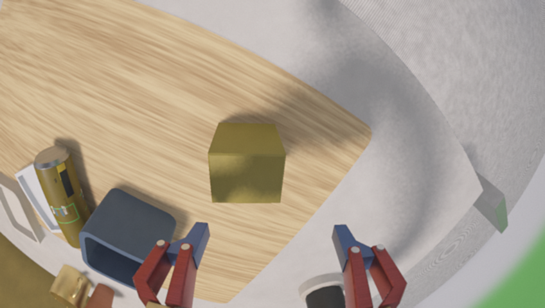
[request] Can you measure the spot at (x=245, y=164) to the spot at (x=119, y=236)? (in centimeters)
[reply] roughly 15.5 cm
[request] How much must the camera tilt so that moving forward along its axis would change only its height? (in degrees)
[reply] roughly 28°
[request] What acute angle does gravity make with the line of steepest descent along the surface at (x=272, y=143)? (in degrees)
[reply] roughly 0°
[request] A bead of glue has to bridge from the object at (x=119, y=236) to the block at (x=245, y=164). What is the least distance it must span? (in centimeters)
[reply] roughly 9.9 cm
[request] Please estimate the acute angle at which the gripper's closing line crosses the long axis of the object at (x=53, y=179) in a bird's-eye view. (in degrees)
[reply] roughly 81°
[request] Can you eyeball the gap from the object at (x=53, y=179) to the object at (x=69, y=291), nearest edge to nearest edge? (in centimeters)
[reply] roughly 19.2 cm
